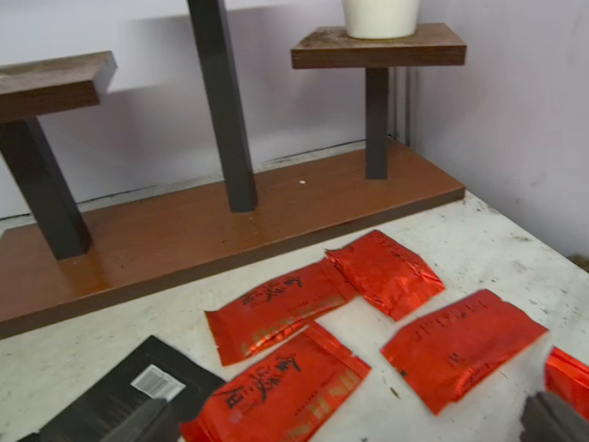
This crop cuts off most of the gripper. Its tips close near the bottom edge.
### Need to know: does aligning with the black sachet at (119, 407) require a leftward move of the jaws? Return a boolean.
True

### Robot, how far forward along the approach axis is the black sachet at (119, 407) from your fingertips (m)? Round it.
0.09

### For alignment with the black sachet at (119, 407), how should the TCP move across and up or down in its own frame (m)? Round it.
0.14 left and 0.12 down

